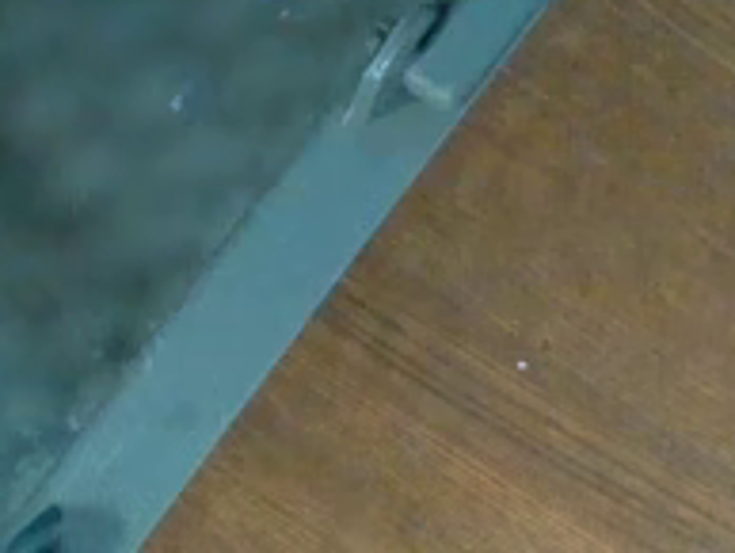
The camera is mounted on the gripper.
[request] Give the depth of the spot at pixel [626, 398] relative to the camera. Reply in plain English.
[reply] The image puts the spot at pixel [626, 398] at a depth of 45.9 cm.
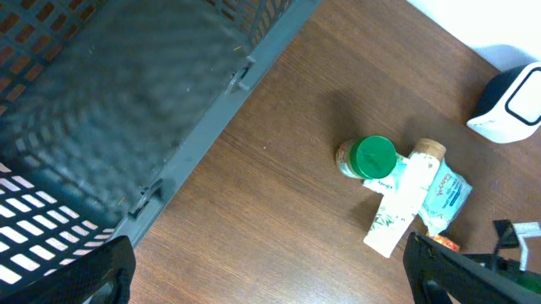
[request] Give the depth of the spot at pixel [248, 184] relative to the camera. Reply in plain English.
[reply] The image puts the spot at pixel [248, 184] at a depth of 45.8 cm.
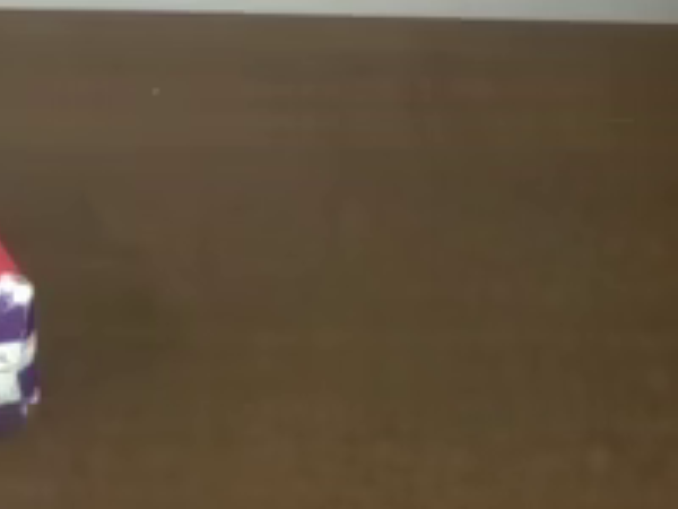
[request] Give the depth of the spot at pixel [506, 405] relative to the camera. Reply in plain English.
[reply] The image puts the spot at pixel [506, 405] at a depth of 36.7 cm.
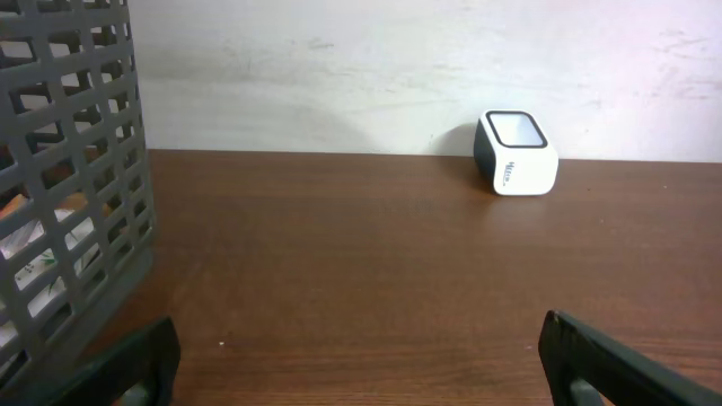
[request] Give the depth of the spot at pixel [672, 139] relative to the camera. Reply in plain English.
[reply] The image puts the spot at pixel [672, 139] at a depth of 61.8 cm.
